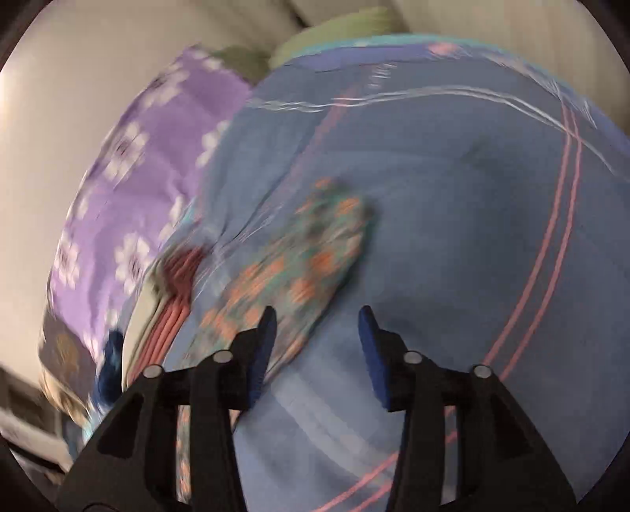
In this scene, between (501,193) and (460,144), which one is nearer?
(501,193)

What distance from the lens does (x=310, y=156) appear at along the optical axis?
29.8cm

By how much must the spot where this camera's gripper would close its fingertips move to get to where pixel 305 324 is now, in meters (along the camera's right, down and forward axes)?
(-0.008, 0.011, 0.023)

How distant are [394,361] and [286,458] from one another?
11.8 centimetres

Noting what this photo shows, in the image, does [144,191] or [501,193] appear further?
[144,191]

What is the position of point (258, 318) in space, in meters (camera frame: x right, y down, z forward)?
(-0.046, 0.053, 0.185)

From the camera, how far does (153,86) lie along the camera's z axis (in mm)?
674

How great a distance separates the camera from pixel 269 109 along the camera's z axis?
439 mm

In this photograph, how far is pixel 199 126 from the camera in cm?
77.3

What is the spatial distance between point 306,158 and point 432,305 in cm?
25.4

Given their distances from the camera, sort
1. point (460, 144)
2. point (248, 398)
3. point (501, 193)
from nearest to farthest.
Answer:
point (248, 398), point (501, 193), point (460, 144)

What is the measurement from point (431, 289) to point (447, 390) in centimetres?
6.3

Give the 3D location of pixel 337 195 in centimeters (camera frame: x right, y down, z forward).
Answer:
(1.7, -4.5, 19.0)

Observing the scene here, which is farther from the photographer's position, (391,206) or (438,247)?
(391,206)

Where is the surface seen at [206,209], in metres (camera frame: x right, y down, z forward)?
(-0.258, -0.098, 0.521)

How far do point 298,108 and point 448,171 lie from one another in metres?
0.345

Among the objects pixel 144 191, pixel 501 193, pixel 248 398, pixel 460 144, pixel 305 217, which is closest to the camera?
pixel 248 398

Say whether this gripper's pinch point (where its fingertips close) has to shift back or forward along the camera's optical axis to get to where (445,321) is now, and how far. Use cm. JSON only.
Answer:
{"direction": "back", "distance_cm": 2.0}

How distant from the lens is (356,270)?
5.93 inches

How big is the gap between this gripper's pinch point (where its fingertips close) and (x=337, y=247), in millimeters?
53

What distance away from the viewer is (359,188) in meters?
0.188

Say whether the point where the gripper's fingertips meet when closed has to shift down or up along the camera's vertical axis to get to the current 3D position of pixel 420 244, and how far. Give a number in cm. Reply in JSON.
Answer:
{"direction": "up", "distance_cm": 4.1}

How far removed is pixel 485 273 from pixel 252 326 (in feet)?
0.552

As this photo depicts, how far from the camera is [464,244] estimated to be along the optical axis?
0.117 m

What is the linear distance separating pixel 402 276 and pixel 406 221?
3.6 centimetres

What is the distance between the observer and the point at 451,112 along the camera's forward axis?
0.159 m

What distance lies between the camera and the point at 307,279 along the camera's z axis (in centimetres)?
16.6
